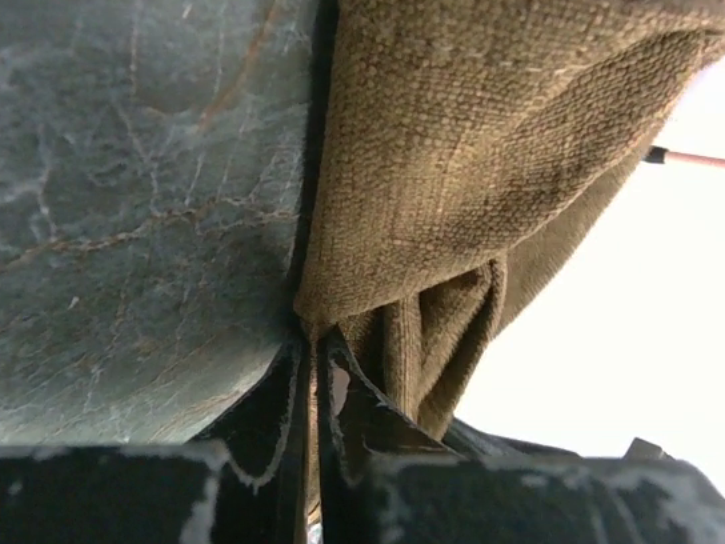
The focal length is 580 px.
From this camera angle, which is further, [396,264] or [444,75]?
[396,264]

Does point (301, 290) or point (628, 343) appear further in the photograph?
point (628, 343)

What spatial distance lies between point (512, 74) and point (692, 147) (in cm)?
75.1

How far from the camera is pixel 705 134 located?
2.301 ft

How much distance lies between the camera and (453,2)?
7.0 cm

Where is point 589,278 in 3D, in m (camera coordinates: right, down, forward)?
(0.302, 0.008, 0.795)

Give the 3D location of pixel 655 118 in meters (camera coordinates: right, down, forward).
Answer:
(0.045, -0.024, 0.091)

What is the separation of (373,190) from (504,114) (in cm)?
2.3

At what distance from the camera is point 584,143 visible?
0.307 feet

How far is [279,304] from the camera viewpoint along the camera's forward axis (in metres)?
0.127

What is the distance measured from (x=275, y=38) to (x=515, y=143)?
0.041 m

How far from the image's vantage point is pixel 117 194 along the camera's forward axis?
65 mm

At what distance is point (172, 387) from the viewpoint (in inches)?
4.40

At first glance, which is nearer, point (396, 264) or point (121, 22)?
point (121, 22)

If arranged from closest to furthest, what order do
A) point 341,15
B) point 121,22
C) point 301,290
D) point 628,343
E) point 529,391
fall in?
point 121,22 < point 341,15 < point 301,290 < point 628,343 < point 529,391

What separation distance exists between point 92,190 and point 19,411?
37 mm

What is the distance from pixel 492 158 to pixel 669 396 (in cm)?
79.5

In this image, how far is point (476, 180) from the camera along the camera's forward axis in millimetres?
94

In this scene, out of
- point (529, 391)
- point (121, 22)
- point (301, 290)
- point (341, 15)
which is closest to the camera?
point (121, 22)

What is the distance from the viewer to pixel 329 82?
0.085 m

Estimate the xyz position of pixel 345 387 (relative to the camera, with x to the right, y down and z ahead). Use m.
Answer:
(-0.003, 0.020, 0.101)

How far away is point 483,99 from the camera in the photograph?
8.0 centimetres

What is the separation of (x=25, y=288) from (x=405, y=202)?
0.056m
